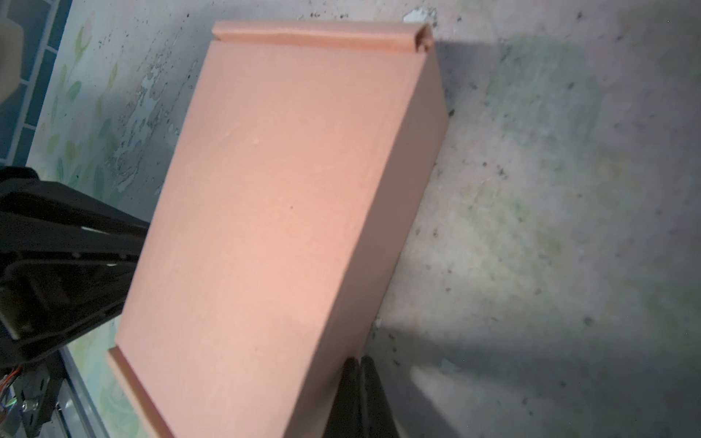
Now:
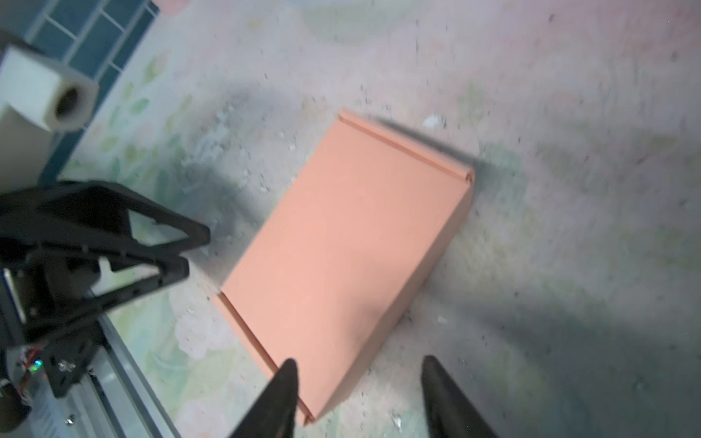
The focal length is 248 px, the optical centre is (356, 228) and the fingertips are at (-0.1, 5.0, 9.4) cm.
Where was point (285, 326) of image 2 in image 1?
[185, 395]
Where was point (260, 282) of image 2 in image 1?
[155, 326]
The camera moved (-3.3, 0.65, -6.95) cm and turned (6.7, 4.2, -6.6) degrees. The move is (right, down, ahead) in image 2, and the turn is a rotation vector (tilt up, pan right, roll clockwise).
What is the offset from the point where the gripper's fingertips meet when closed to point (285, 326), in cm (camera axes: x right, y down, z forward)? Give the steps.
Same point in image 1: (185, 395)
Lens distortion: small
Corrected for the turn = (185, 395) rotated by (-6.7, -4.2, 6.6) degrees = (116, 427)
Parallax in x = 116 - 285 = -169 px
Pixels from centre = 116 - 356 = -240 px
Depth = (focal length · move right - pixels from centre · move ahead) / parallax = (248 · (-3.3) - (-240) · (-6.95)) / (-169) = (-818.4 - 1668) / (-169) = -2486.4 / (-169) = 14.7 cm
Right of the camera ≈ -4.2 cm
Down from the camera ≈ 5.4 cm
Offset = (right, down, depth) - fingertips = (-4.2, 5.4, 14.7) - (-0.1, 5.0, 9.4) = (-4.1, 0.4, 5.3) cm
Between the fingers? no
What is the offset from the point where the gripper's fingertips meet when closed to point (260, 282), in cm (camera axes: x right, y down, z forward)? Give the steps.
Same point in image 1: (155, 326)
Lens distortion: small
Corrected for the turn = (155, 326) rotated by (-6.7, -4.2, 6.6) degrees = (98, 341)
Parallax in x = 98 - 260 = -162 px
Pixels from centre = 98 - 356 = -258 px
Depth = (focal length · move right - pixels from centre · move ahead) / parallax = (248 · (-3.3) - (-258) · (-6.95)) / (-162) = (-818.4 - 1793.1) / (-162) = -2611.5 / (-162) = 16.1 cm
Right of the camera ≈ -6.3 cm
Down from the camera ≈ 3.3 cm
Offset = (right, down, depth) - fingertips = (-6.3, 3.3, 16.1) - (-0.1, 5.0, 9.4) = (-6.2, -1.7, 6.7) cm
Between the fingers? no
